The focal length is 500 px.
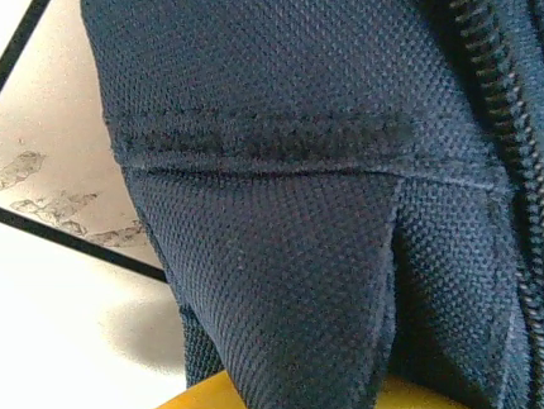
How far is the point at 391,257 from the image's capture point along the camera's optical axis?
6.2 cm

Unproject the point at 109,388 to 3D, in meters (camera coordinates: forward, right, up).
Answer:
(0.163, -0.052, -0.059)

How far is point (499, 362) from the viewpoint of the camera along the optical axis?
0.065m

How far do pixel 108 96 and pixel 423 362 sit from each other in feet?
0.202

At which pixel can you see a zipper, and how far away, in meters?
(513,152), 0.063 meters

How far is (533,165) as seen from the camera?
6.3 centimetres

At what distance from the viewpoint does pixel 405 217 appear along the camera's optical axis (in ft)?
0.201

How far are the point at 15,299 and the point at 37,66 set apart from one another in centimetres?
6.7

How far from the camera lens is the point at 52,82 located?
150 mm

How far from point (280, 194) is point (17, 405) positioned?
0.415 feet

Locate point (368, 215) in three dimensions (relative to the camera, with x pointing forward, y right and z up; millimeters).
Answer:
(61, 12, -1)

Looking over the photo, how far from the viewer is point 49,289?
0.152 m

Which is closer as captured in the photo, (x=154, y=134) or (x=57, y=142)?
(x=154, y=134)

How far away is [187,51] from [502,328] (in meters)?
0.058

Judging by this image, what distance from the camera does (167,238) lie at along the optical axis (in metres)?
0.073

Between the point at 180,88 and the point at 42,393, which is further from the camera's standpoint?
the point at 42,393

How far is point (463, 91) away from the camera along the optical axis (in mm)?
62
